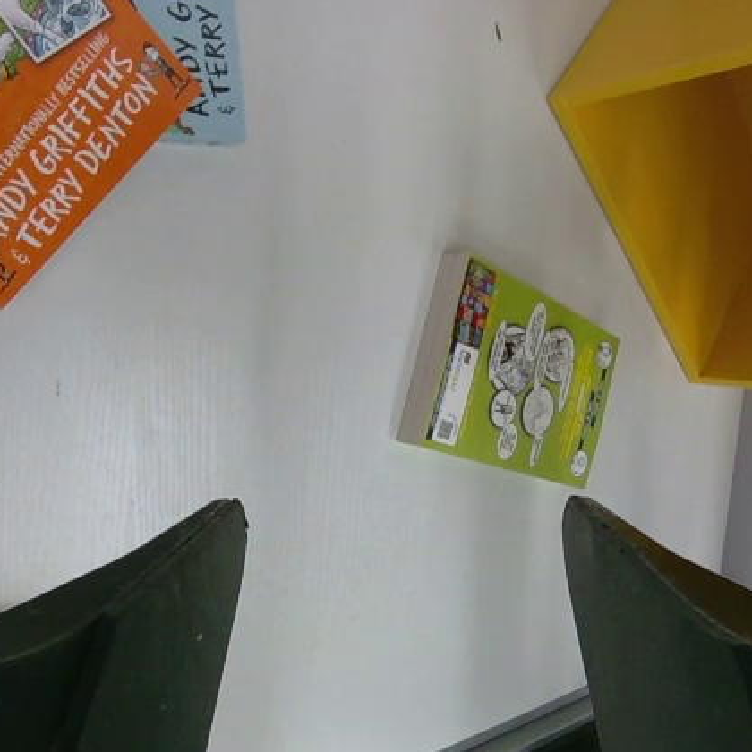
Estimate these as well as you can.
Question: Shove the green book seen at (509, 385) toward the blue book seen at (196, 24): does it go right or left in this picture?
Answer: Left.

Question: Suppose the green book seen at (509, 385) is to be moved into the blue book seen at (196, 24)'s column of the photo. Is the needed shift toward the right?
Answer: No.

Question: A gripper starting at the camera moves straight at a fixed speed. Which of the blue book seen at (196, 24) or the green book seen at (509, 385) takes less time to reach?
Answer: The blue book.

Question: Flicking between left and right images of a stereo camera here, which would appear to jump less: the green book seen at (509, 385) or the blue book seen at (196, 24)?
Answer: The green book.

